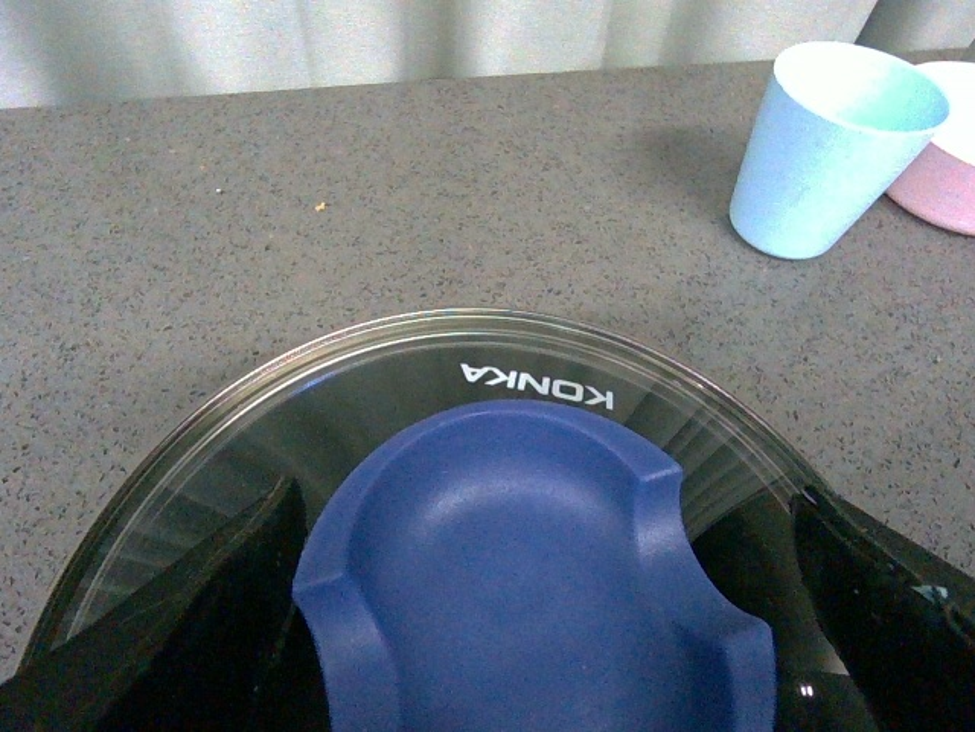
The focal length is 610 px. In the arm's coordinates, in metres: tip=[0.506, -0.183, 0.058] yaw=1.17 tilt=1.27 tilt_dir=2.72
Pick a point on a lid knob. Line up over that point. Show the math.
Lid knob: pixel (526, 580)
Where the gripper would land: (538, 503)
Gap right in the image ≈ -0.004 m
Gap up in the image ≈ -0.019 m
Image right, in the arm's axes = (cos(yaw), sin(yaw)) = (cos(1.17), sin(1.17)) = (0.390, 0.921)
Image up, in the arm's axes = (-sin(yaw), cos(yaw)) = (-0.921, 0.390)
Move = gap right × image right + gap up × image up = -0.004 × (0.390, 0.921) + (-0.019) × (-0.921, 0.390) = (0.016, -0.011) m
Target = tip + move = (0.506, -0.183) + (0.016, -0.011) = (0.522, -0.194) m
Length of the move = √(0.016² + (-0.011)²) = 0.019 m
Lined up to begin with (within 0.02 m)? 0.019 < 0.02, so yes
